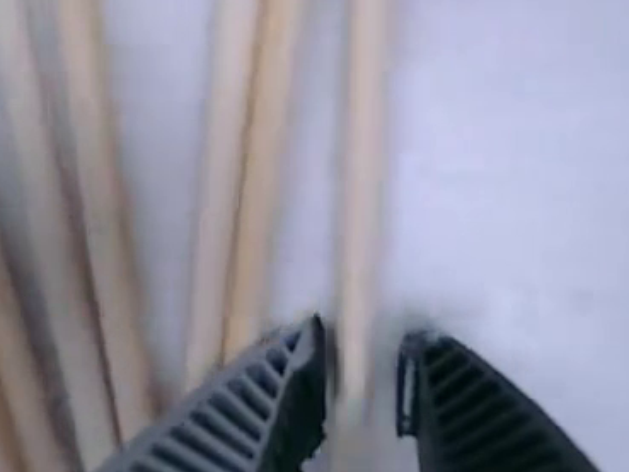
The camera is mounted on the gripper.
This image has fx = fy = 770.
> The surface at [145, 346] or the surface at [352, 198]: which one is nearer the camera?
surface at [352, 198]
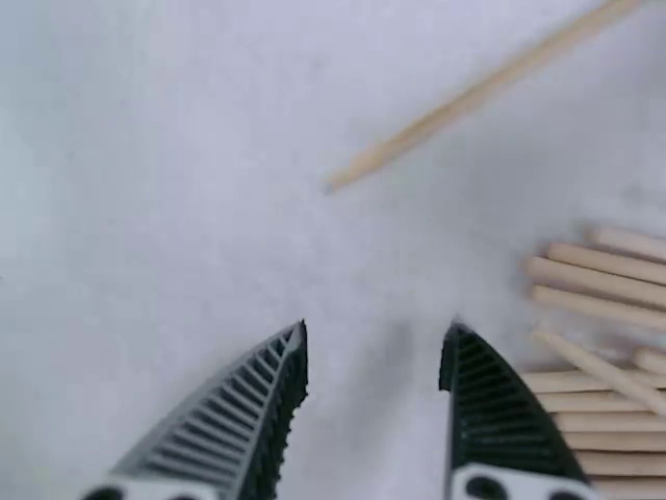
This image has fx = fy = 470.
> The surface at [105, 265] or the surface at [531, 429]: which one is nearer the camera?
surface at [531, 429]
